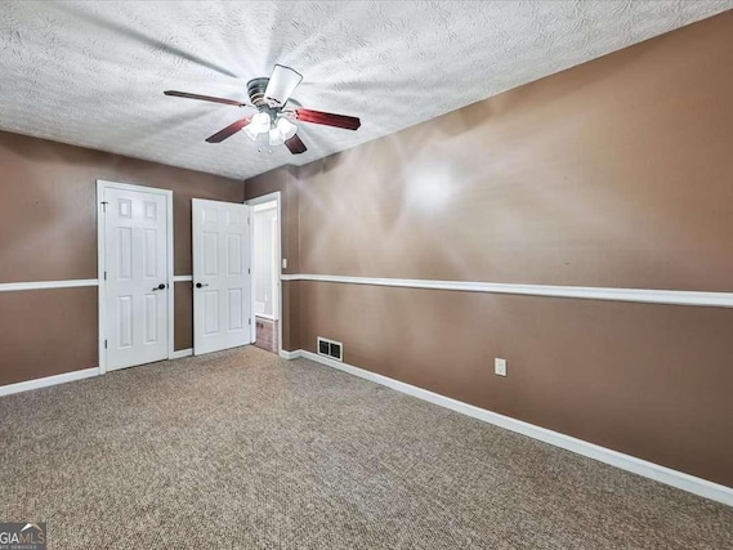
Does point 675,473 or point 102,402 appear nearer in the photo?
point 675,473

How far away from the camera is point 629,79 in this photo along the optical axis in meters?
1.98

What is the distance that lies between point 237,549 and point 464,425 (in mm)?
1681

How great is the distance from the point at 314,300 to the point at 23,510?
2810mm

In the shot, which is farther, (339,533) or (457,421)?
(457,421)

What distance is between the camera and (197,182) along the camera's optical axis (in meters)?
4.57

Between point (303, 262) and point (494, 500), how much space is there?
3229 millimetres

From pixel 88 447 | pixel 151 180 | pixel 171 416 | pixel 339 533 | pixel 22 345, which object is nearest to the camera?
pixel 339 533

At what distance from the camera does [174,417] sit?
276 centimetres

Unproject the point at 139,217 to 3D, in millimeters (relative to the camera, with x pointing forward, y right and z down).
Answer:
(4115, -2618, -672)

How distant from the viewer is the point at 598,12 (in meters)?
1.70

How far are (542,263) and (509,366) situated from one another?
2.59ft

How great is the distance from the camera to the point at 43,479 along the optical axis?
2005mm

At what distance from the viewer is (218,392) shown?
10.7 feet

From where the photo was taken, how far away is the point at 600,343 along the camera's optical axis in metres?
2.12

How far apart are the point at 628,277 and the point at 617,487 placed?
117 cm

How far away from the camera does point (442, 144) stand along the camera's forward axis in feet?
9.48

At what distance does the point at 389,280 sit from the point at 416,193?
0.85 meters

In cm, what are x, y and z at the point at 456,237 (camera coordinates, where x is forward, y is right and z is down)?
(282, 74, -30)

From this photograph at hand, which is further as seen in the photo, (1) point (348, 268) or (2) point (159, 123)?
(1) point (348, 268)

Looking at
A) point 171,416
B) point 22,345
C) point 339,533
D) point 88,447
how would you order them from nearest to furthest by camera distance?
1. point 339,533
2. point 88,447
3. point 171,416
4. point 22,345

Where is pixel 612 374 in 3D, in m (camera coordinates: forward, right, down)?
(2.07, 1.50, 0.60)

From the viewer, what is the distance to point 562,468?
204cm
